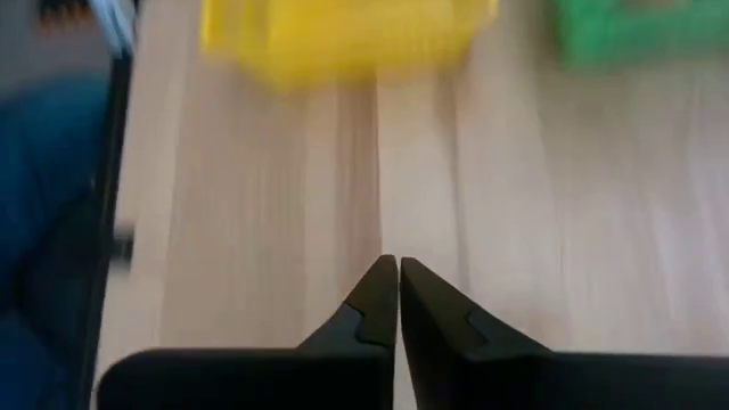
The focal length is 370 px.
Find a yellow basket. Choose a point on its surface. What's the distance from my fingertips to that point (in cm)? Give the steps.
Where the fingertips would meet: pixel (403, 270), depth ≈ 10.9 cm
Yellow basket: pixel (341, 33), depth ≈ 19.1 cm
Forward = object depth − fingertip depth = 19.1 − 10.9 = 8.2 cm
Right of the fingertips ≈ -2.4 cm
Down from the fingertips ≈ -10.8 cm
Distance = √(forward² + right² + down²) = √(8.2² + (-2.4)² + (-10.8)²) = 13.8 cm
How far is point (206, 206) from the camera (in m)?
0.236
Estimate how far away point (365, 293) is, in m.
0.079
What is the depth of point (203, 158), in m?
0.244
